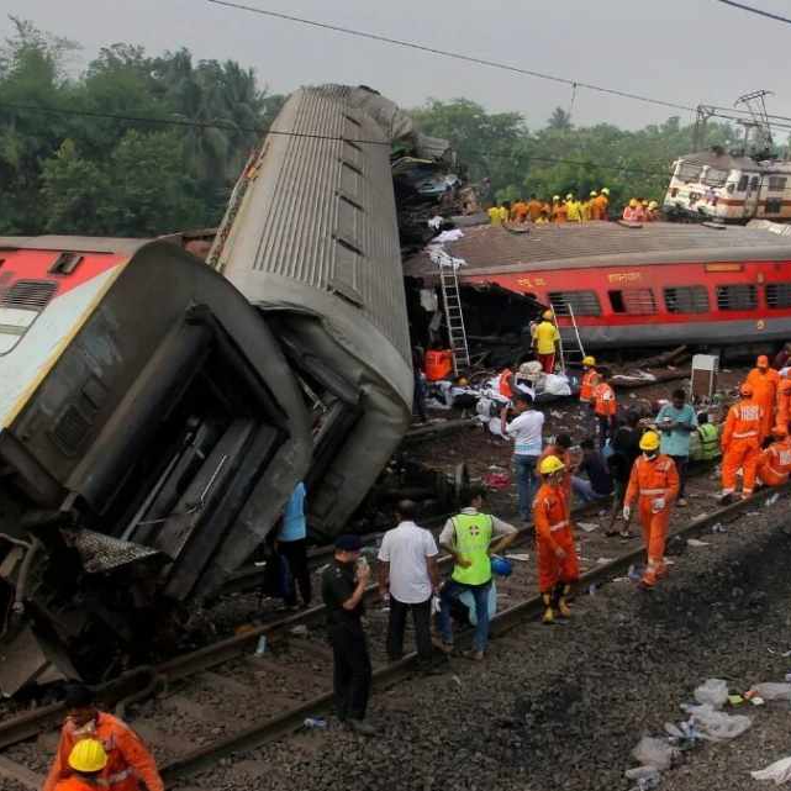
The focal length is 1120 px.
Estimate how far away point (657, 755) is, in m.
7.17
